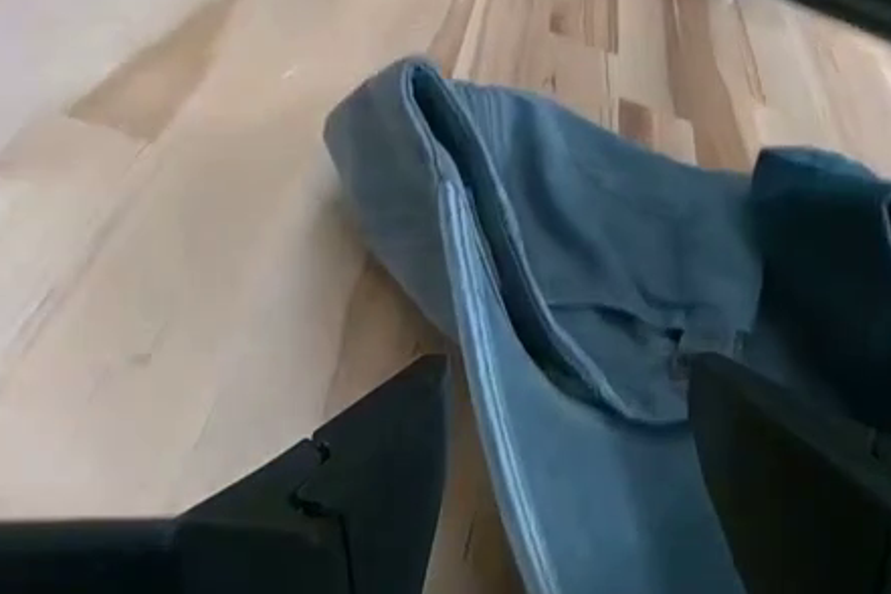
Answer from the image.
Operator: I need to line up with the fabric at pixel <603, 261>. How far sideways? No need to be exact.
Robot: right by 2 cm
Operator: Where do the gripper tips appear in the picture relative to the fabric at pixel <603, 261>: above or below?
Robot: below
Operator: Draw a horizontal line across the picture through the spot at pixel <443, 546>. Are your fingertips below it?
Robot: no
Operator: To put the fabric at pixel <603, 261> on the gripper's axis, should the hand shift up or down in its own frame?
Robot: down
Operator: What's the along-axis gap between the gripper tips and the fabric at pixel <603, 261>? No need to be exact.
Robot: roughly 14 cm
